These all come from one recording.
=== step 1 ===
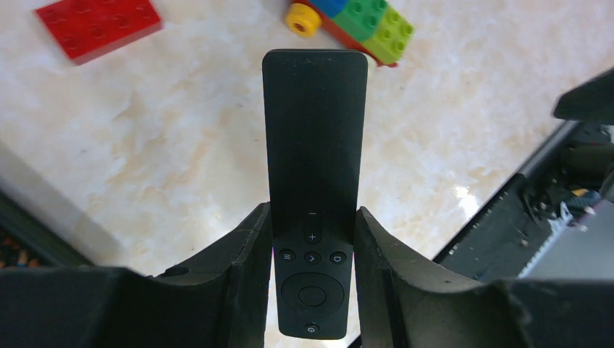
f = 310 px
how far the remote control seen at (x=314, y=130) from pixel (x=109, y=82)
Approximately 183 mm
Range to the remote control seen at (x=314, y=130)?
Approximately 120 mm
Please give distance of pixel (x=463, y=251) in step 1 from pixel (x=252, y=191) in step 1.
Approximately 271 mm
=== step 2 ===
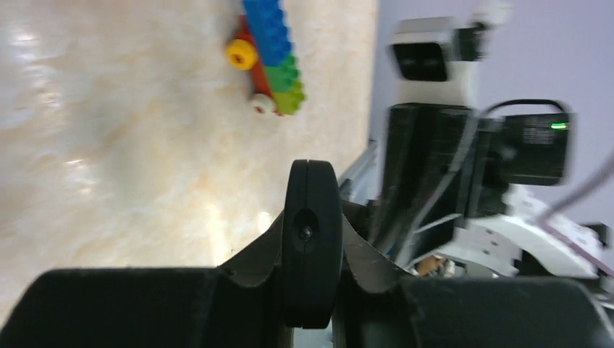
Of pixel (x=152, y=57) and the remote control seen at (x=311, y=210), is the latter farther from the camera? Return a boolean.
False
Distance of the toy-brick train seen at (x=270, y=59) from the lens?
Approximately 304 mm
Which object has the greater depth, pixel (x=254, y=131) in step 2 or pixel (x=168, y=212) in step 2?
Pixel (x=254, y=131) in step 2
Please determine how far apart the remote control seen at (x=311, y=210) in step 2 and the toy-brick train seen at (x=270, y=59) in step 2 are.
Approximately 257 mm
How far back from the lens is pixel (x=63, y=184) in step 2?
Approximately 202 mm
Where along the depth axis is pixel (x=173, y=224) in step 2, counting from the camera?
Approximately 294 mm
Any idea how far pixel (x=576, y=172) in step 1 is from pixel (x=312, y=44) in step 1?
Approximately 391 mm
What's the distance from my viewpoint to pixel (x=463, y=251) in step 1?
Approximately 380 mm
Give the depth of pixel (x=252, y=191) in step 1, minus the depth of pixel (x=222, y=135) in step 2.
-57 mm
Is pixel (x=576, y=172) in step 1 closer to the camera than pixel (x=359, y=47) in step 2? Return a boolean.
True
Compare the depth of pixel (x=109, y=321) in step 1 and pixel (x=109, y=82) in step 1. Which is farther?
Pixel (x=109, y=82) in step 1
